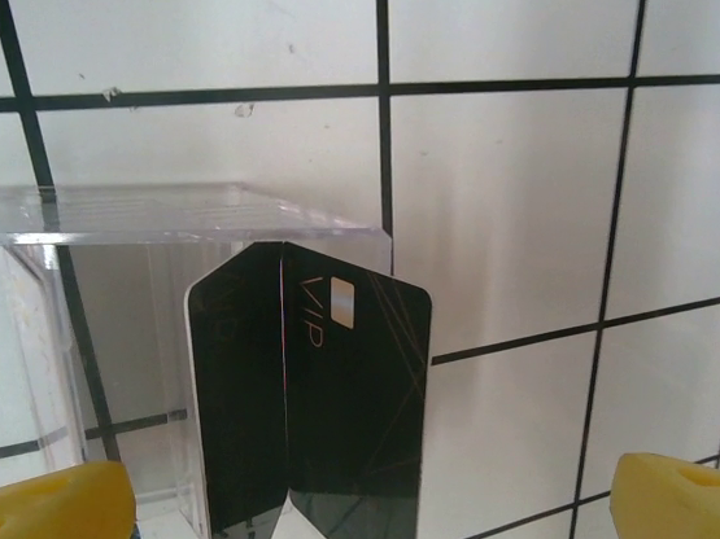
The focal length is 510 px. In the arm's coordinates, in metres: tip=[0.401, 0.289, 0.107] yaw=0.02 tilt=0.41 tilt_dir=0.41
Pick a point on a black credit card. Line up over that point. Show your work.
Black credit card: pixel (357, 420)
Spot straight below the gripper: (305, 382)
Error right in the picture ≈ 0.009 m
Error up in the picture ≈ -0.005 m
Picture right, in the arm's axes = (cos(yaw), sin(yaw)) = (cos(0.02), sin(0.02)) = (1.000, 0.020)
Picture up, in the arm's axes = (-sin(yaw), cos(yaw)) = (-0.020, 1.000)
Move = error right × picture right + error up × picture up = 0.009 × (1.000, 0.020) + (-0.005) × (-0.020, 1.000) = (0.009, -0.005) m
New position = tip + move = (0.401, 0.289) + (0.009, -0.005) = (0.410, 0.284) m
Length of the move = √(0.009² + (-0.005)²) = 0.010 m
Lined up before moving (within 0.02 m)? 0.010 < 0.02, so yes
